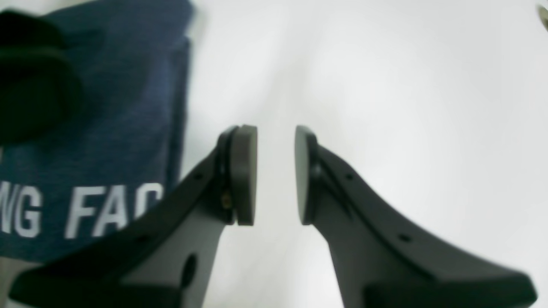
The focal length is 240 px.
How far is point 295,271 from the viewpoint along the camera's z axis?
0.218 m

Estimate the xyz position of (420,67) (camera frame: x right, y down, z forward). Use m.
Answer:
(0.170, -0.101, 0.272)

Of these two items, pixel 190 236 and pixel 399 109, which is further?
pixel 399 109

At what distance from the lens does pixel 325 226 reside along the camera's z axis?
0.294 ft

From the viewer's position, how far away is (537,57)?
0.291 meters

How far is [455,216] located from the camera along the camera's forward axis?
9.51 inches

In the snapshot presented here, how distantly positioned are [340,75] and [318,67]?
26 millimetres

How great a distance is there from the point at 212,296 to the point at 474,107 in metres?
0.343

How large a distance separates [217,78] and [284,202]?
0.145 metres

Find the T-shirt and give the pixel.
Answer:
[128, 107]

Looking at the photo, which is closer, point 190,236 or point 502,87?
point 190,236

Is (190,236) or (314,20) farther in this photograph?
(314,20)

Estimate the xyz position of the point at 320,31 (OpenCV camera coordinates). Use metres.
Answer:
(0.053, -0.141, 0.268)

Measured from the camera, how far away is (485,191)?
0.819 feet

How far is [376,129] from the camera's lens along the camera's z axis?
25.2cm

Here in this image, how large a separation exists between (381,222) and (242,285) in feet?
0.623

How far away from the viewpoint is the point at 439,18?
28.8cm

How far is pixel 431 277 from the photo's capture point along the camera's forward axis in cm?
4.5
